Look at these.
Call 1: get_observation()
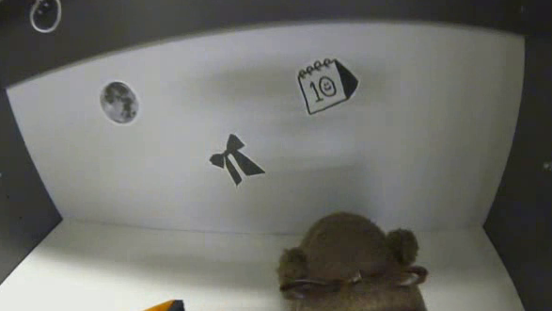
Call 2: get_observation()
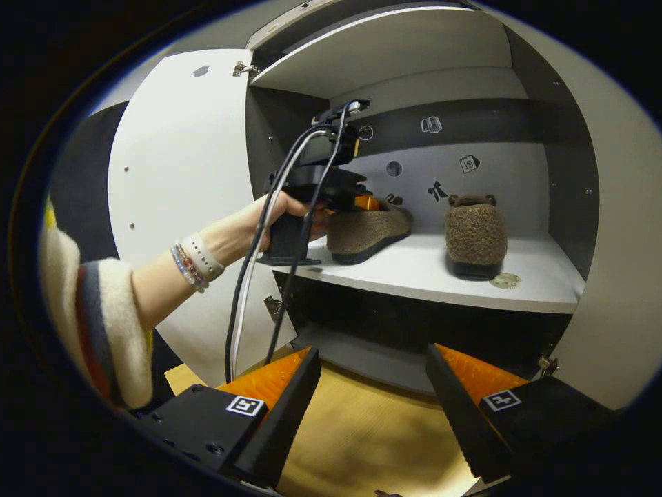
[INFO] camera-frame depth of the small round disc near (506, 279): 176 mm
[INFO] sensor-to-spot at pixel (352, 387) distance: 406 mm
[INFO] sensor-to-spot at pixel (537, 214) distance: 276 mm
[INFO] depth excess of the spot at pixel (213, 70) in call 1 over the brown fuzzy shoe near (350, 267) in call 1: 74 mm
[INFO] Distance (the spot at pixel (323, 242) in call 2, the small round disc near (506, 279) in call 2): 370 mm
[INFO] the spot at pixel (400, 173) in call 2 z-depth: 447 mm
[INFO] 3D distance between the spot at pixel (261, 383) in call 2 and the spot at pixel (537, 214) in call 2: 496 mm
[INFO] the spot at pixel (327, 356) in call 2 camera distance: 376 mm
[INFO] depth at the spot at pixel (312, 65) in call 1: 199 mm
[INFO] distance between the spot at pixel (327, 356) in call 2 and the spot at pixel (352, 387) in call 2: 135 mm
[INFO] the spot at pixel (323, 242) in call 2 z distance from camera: 482 mm
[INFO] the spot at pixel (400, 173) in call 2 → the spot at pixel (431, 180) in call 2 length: 73 mm
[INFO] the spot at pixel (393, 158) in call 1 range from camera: 226 mm
